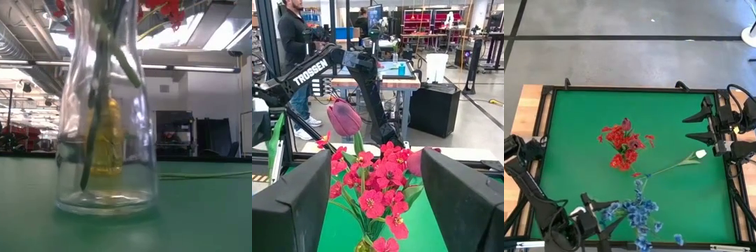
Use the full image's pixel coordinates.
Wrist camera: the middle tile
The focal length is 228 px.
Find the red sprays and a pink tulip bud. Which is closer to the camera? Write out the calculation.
Red sprays: at (373, 189), depth ≈ 28.8 cm
Pink tulip bud: at (344, 117), depth ≈ 25.6 cm
Compare the depths: 25.6 < 28.8
Closer: pink tulip bud
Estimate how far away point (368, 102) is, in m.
0.649
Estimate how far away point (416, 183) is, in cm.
30.7
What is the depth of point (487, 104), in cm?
378.9
